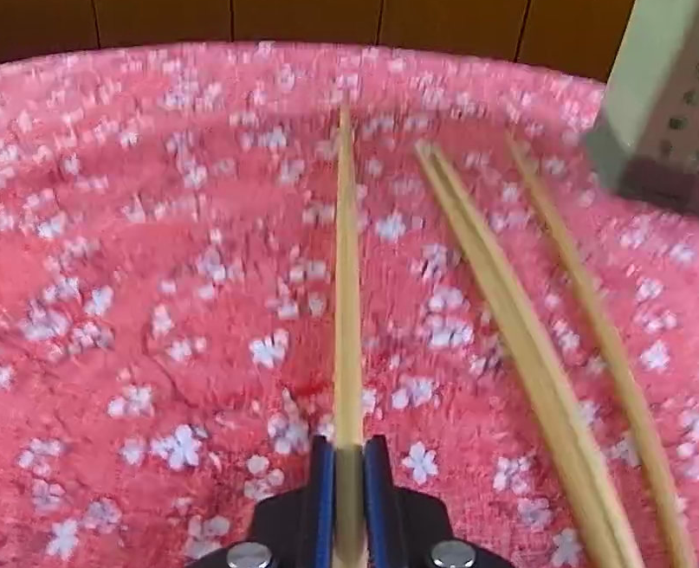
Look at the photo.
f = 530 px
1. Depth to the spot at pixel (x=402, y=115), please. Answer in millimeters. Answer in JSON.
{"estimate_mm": 255}
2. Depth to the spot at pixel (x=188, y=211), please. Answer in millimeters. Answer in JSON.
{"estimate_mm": 194}
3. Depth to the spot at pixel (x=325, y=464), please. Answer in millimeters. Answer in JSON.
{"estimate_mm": 105}
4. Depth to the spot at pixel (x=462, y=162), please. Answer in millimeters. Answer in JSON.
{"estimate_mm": 232}
